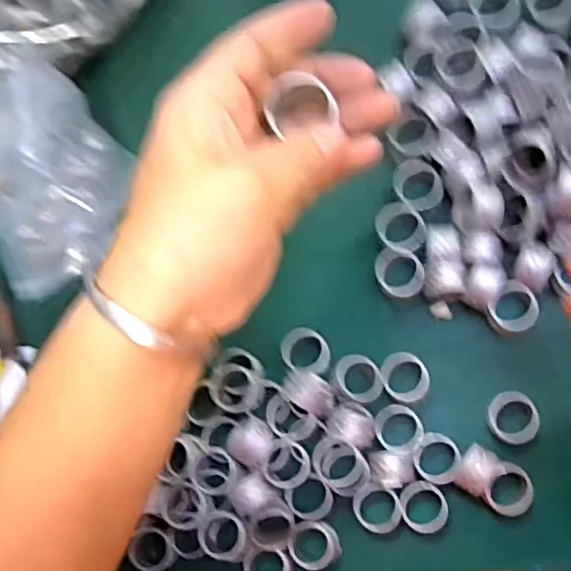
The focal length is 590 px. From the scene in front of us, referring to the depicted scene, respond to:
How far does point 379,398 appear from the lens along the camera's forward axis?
361mm

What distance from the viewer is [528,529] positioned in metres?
0.322

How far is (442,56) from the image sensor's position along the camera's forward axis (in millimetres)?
401

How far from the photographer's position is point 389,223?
1.254 feet

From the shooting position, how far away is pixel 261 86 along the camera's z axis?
10.13 inches

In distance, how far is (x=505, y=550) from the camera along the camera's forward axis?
1.062 ft

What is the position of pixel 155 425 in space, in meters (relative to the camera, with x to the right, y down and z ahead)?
(-0.052, 0.060, 0.243)

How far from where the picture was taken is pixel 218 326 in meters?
0.243

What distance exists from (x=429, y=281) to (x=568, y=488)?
0.494 feet

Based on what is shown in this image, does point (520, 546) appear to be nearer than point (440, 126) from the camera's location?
Yes

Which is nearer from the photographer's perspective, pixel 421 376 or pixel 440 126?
pixel 421 376

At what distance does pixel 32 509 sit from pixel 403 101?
1.020 ft

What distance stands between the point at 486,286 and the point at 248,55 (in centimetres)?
18.8

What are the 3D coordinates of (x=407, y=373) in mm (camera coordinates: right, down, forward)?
(76, 57, 353)

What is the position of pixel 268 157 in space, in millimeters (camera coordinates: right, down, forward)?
(-4, -42, 228)

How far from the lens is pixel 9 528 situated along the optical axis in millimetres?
229

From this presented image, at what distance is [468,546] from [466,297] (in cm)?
15.2

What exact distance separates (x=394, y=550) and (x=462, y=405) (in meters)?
0.100

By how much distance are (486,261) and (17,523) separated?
278 millimetres

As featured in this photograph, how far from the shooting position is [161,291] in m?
0.216
